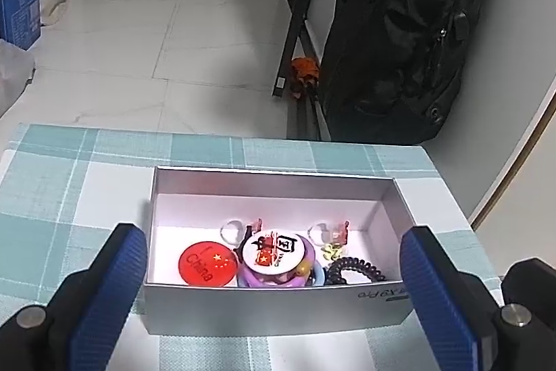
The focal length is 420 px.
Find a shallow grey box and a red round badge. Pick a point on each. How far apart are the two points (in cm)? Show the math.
Shallow grey box: at (194, 203), depth: about 30.1 cm
Red round badge: at (205, 263), depth: about 28.5 cm
Difference in the image plane: about 4.3 cm
Depth difference = 30.1 - 28.5 = 1.6 cm
Straight-line distance = sqrt(difference in the image plane^2 + depth difference^2) = sqrt(4.3^2 + 1.6^2) = 4.6 cm
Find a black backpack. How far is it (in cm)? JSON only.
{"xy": [408, 10], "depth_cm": 50.7}
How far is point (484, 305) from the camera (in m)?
0.072
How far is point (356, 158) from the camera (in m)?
0.431
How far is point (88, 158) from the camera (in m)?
0.352
